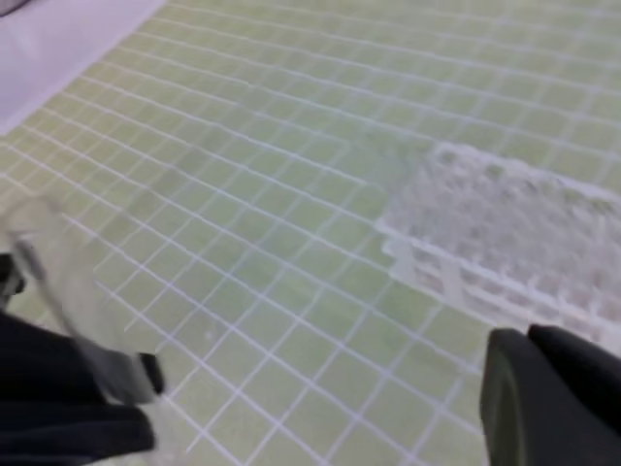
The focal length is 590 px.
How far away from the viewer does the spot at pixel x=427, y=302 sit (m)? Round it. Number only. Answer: 0.48
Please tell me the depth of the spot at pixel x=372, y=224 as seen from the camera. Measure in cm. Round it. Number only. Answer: 55
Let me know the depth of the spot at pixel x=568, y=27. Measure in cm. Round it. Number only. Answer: 65
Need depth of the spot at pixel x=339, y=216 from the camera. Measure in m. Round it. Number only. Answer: 0.57
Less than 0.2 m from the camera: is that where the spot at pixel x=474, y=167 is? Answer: no
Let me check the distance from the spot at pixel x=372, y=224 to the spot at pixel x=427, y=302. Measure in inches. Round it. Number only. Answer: 4
